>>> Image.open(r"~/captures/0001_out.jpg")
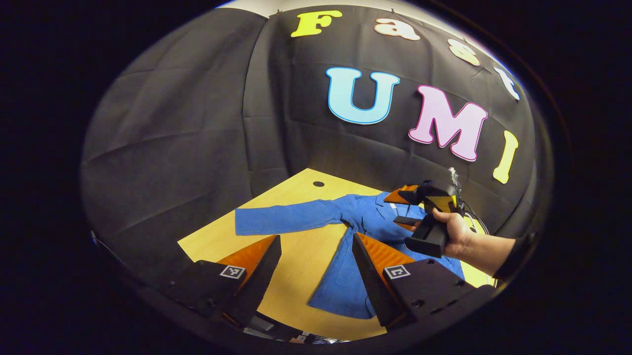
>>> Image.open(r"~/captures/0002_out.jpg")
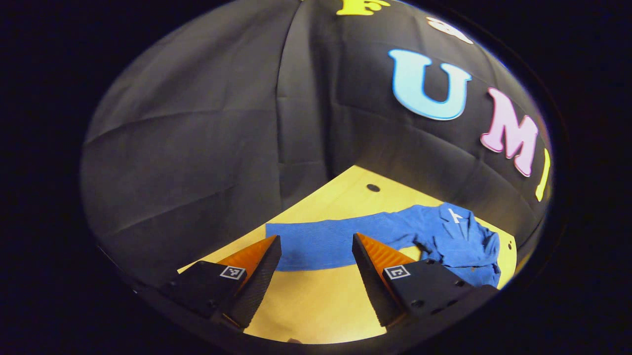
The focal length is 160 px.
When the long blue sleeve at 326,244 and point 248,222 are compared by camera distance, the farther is point 248,222.
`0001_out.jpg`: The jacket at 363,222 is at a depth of 500 mm.
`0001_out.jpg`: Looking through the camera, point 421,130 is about 554 mm away.
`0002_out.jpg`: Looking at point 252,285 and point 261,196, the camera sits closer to point 252,285.
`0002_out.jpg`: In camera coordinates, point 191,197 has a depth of 497 mm.
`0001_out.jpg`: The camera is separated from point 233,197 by 880 mm.
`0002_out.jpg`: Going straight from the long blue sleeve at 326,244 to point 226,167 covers 509 mm.
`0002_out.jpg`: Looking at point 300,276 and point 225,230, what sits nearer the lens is point 300,276.
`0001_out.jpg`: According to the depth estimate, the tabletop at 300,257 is 353 mm from the camera.
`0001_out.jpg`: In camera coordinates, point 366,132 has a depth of 685 mm.
